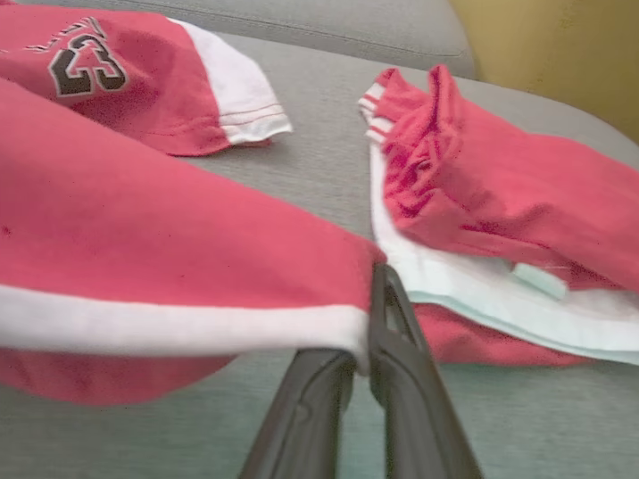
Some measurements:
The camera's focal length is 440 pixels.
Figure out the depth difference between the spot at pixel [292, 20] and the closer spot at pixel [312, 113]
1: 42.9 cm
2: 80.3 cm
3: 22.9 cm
3

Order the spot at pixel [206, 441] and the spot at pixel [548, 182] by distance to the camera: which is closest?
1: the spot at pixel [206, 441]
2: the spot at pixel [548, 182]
1

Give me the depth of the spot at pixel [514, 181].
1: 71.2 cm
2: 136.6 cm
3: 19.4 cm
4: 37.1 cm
3

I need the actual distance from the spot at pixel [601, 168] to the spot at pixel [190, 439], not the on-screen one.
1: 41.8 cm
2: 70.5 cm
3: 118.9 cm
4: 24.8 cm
4

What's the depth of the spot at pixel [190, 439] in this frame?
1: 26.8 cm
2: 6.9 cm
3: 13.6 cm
3

